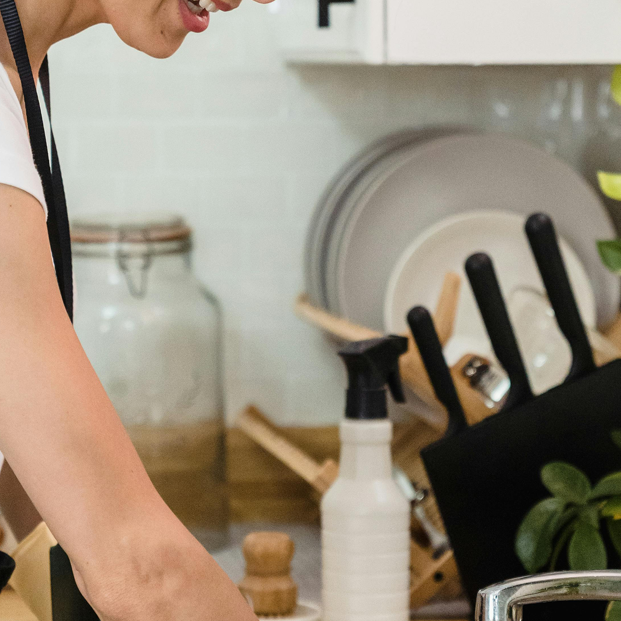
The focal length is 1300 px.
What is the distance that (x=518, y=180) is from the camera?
169cm

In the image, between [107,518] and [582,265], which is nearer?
[107,518]

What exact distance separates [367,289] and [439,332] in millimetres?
201

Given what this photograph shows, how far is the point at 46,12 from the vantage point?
833 millimetres

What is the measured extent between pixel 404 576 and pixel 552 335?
0.42m

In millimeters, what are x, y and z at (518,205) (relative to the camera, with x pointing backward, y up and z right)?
(-1682, 136, 268)

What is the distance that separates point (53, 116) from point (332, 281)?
43cm

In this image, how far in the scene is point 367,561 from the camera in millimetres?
1236

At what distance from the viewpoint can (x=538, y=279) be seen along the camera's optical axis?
5.45 feet

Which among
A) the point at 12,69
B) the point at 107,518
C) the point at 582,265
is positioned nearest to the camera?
the point at 107,518

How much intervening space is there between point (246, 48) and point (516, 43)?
49 cm

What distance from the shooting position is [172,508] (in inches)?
65.4

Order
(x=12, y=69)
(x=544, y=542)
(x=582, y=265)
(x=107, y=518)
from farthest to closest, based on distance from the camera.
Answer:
1. (x=582, y=265)
2. (x=544, y=542)
3. (x=12, y=69)
4. (x=107, y=518)

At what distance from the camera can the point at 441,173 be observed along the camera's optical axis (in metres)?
1.66

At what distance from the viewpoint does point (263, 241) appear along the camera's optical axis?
1.77 metres

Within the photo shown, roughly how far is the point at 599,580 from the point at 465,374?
1.73 ft

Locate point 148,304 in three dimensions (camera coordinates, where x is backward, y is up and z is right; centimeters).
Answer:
(-163, 1, -20)

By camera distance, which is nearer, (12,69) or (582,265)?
(12,69)

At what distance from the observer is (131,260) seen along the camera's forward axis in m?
1.61

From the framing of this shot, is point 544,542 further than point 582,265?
No

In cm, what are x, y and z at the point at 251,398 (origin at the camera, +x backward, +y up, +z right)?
(-179, -12, -8)

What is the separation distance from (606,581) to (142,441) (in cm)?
83

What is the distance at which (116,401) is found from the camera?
160 cm
